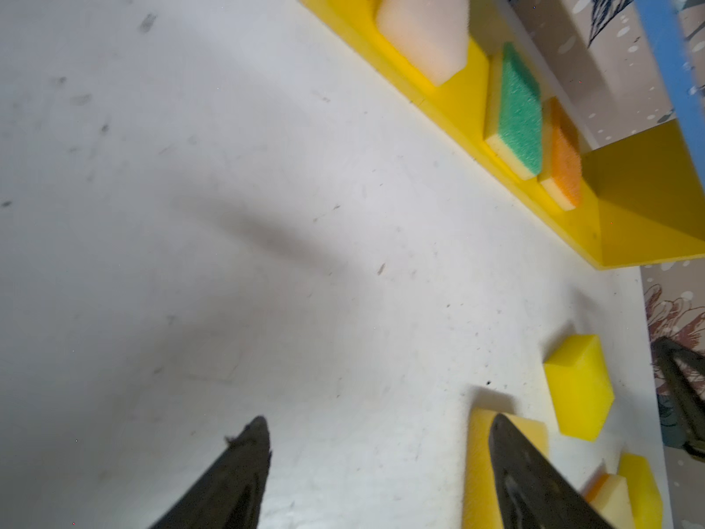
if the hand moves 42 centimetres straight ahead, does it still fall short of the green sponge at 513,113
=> No.
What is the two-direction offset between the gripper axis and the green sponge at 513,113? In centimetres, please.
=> The in-plane displacement from the gripper axis to the green sponge at 513,113 amounts to 13.2 centimetres right and 7.6 centimetres up.
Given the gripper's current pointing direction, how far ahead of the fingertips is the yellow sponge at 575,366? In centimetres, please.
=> 14.8 centimetres or so.
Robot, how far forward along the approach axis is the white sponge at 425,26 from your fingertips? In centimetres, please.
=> Something like 18.5 centimetres.
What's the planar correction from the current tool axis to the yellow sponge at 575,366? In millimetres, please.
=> Shift 193 millimetres right and 128 millimetres down.
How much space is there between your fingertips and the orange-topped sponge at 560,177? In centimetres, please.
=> The orange-topped sponge at 560,177 is 34.2 centimetres away.
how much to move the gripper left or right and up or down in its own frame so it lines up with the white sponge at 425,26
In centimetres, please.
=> The gripper should go 3.5 centimetres right and 12.9 centimetres up.
